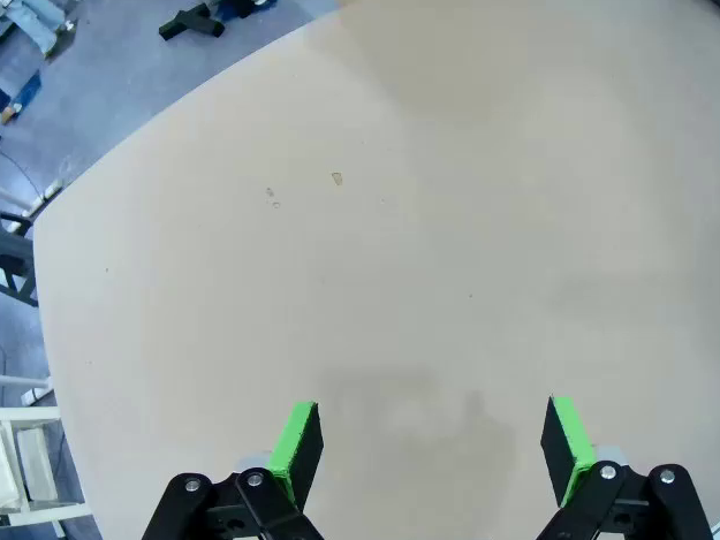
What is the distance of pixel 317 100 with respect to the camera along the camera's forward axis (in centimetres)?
34.7

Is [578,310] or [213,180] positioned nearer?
[578,310]

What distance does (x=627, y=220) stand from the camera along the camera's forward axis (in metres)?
0.26

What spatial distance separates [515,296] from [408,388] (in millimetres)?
97

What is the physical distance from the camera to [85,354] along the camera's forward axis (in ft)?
1.13

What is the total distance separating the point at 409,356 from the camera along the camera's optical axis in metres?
0.28

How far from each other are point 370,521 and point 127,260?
312 mm

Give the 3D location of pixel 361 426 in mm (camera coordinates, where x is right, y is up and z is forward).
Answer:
(1, -108, 275)

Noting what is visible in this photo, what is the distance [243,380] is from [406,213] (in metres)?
0.18

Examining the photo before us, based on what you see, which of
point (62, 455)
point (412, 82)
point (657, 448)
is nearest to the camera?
point (657, 448)

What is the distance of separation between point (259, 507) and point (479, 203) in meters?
0.26

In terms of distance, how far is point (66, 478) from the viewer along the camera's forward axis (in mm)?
1285

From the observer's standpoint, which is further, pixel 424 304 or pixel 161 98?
pixel 161 98

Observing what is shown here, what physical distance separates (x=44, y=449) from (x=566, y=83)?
73.29 inches

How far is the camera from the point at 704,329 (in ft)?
0.75

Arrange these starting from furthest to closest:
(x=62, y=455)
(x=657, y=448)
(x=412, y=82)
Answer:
(x=62, y=455)
(x=412, y=82)
(x=657, y=448)

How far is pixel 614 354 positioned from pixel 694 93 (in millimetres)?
256

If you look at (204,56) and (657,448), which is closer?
(657,448)

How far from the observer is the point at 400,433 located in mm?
268

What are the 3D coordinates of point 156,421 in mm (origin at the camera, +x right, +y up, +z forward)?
(-175, -130, 312)

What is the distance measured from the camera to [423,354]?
0.28 meters

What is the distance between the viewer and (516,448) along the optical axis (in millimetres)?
248

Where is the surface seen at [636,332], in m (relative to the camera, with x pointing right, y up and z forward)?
(0.193, -0.043, 0.245)
